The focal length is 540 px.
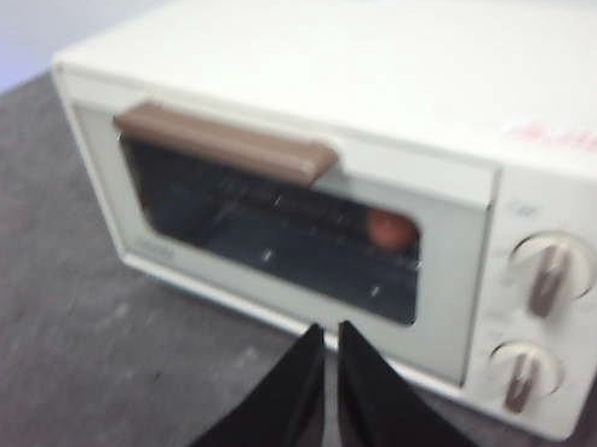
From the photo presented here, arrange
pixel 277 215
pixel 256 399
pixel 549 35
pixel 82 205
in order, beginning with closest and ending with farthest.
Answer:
pixel 256 399 < pixel 549 35 < pixel 277 215 < pixel 82 205

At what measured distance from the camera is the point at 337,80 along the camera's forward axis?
305mm

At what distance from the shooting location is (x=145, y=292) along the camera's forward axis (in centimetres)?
48.0

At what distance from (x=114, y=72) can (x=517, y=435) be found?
13.43 inches

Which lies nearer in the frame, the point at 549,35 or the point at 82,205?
the point at 549,35

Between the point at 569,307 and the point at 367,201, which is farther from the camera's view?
the point at 367,201

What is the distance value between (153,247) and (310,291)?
144mm

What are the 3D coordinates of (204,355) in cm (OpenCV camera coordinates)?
(-7.1, 10.0, 42.1)

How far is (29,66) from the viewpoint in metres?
1.077

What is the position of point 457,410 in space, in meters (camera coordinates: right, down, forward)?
(0.107, 0.126, 0.367)

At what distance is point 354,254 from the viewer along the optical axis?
460 mm

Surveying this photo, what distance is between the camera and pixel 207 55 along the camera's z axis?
1.144 ft

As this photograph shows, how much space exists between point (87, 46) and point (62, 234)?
0.241 metres

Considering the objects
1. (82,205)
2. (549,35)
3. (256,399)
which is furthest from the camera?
(82,205)

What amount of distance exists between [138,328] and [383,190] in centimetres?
26.0

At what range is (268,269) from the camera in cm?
45.9

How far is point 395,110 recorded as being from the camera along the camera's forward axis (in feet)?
0.891

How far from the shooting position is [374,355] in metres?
0.104

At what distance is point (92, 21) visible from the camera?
941 mm

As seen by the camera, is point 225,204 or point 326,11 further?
point 225,204

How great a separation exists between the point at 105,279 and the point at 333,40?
294 millimetres

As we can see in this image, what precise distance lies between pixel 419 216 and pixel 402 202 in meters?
0.011

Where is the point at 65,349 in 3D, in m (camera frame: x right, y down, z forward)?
(-0.179, 0.097, 0.438)
